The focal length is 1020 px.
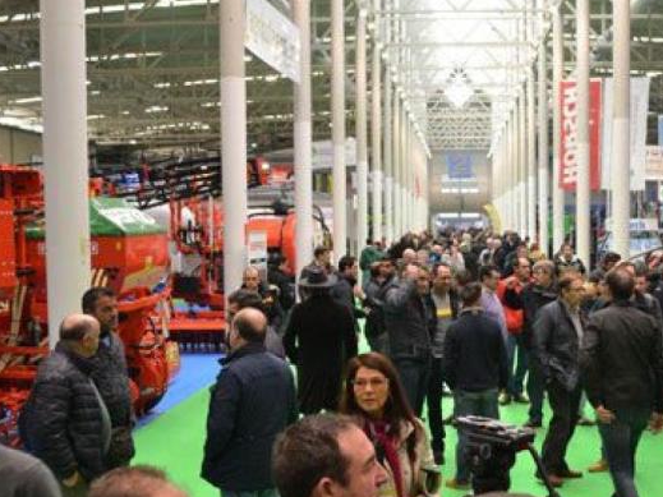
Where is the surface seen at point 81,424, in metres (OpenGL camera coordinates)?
(-1.16, -0.83, -4.90)

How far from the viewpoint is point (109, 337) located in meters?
6.04

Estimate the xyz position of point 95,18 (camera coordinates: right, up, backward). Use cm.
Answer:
(-630, 618, -2834)

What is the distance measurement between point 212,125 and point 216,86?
33.8 ft

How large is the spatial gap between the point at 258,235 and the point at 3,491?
34.6 feet

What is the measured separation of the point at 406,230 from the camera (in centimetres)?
4543

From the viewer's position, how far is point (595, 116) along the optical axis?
21.4 meters

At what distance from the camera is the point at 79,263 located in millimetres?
7954

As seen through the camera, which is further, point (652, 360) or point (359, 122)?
point (359, 122)

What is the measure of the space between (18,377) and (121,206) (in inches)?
83.3

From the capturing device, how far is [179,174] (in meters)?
17.9

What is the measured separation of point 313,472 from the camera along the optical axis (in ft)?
7.99

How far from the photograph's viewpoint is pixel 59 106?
7870mm

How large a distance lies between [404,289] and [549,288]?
220 centimetres

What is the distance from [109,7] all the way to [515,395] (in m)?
19.1

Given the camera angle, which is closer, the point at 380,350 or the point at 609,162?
the point at 380,350

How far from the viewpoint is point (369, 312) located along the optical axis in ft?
30.8

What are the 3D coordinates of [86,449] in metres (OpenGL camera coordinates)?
(-1.13, -0.94, -4.87)

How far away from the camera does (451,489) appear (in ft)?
25.4

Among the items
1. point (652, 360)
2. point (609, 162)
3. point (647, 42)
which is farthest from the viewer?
point (647, 42)

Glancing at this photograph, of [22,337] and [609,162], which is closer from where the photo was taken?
[22,337]

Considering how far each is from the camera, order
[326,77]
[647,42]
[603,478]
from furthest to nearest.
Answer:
[326,77] → [647,42] → [603,478]

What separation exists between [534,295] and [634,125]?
9.80 metres
